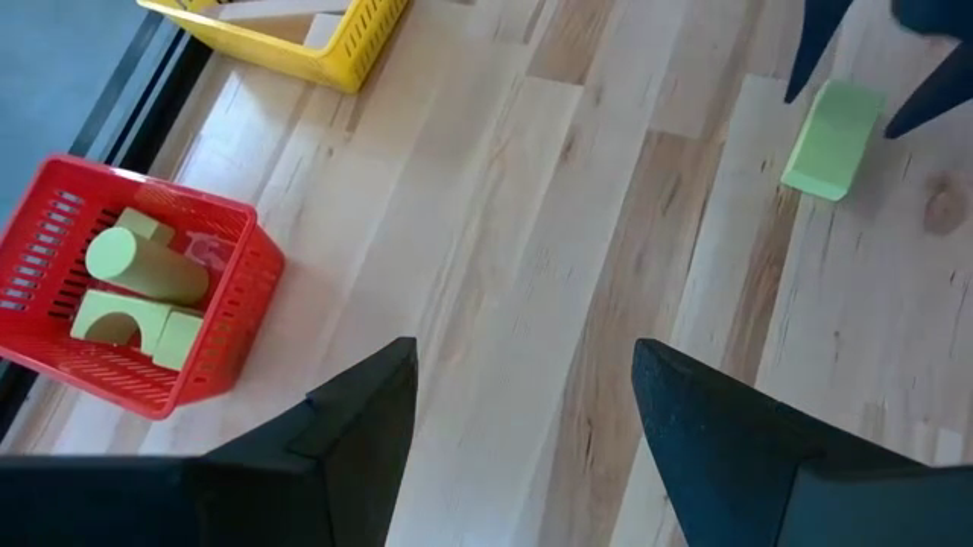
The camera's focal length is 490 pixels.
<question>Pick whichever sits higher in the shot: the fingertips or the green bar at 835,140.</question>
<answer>the green bar at 835,140</answer>
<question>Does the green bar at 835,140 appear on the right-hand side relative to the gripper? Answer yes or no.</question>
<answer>yes</answer>
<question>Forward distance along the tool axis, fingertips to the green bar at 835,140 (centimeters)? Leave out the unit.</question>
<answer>16.8</answer>
